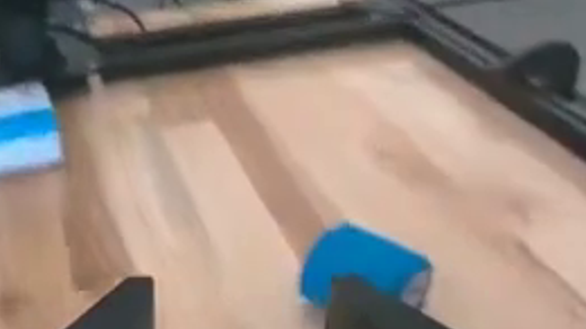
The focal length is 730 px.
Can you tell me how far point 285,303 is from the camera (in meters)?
0.401

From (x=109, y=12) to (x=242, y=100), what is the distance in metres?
0.240

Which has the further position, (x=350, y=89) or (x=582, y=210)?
(x=350, y=89)

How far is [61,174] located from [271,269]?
18.2 centimetres

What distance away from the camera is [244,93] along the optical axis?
2.079 ft

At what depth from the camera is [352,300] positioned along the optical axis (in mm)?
97

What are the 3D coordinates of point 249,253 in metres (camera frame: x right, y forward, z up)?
(-0.028, 0.438, -0.053)

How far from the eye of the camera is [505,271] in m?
0.434

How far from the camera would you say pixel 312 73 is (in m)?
0.674

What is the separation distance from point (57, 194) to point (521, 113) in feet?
1.183

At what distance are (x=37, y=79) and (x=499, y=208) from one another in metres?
0.387

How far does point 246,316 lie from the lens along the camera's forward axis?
389 millimetres

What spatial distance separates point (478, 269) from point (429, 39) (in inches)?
13.34

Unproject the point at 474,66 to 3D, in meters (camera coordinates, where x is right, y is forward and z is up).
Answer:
(0.150, 0.655, 0.083)

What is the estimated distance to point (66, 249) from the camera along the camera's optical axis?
43.3 cm

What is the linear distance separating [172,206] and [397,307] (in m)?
0.394

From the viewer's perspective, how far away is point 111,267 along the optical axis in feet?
1.376

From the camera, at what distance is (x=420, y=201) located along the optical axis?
492mm

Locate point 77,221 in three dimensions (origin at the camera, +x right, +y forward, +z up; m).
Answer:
(-0.140, 0.459, -0.037)
